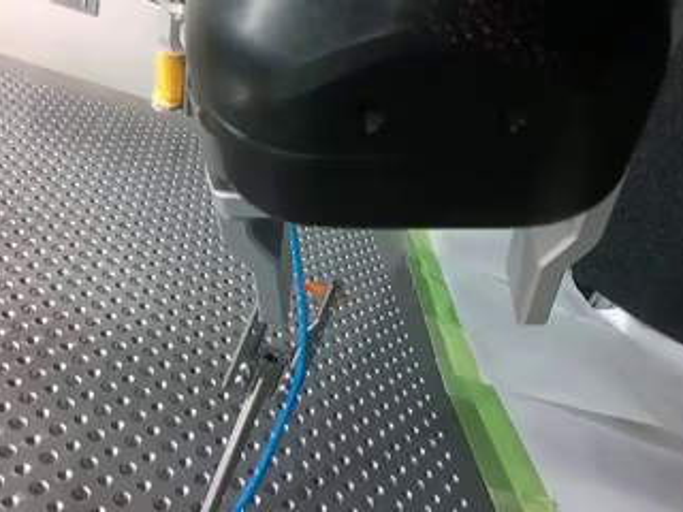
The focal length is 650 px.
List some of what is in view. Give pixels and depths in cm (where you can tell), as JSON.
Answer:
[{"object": "post", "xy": [250, 408], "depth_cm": 28.0}, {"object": "blue cable", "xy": [304, 353]}]

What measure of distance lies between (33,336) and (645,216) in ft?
2.43

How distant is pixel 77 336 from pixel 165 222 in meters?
0.18

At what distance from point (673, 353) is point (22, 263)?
724mm

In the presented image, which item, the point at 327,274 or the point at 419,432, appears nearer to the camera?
the point at 419,432

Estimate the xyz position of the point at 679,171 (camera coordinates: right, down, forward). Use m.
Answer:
(0.429, -0.107, 0.821)

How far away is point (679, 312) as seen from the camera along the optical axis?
820 millimetres

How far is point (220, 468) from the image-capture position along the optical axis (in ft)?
0.98

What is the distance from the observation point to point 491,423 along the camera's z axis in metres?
0.50

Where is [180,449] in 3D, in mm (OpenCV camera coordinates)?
(-93, 111, 373)

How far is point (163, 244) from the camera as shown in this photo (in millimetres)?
556

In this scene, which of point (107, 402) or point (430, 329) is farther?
point (430, 329)

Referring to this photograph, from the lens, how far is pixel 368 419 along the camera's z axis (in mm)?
454

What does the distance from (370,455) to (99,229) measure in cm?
29.2

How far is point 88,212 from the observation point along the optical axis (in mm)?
561

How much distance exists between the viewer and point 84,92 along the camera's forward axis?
0.78 m

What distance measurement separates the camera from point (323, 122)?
0.08m

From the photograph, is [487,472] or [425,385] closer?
[487,472]
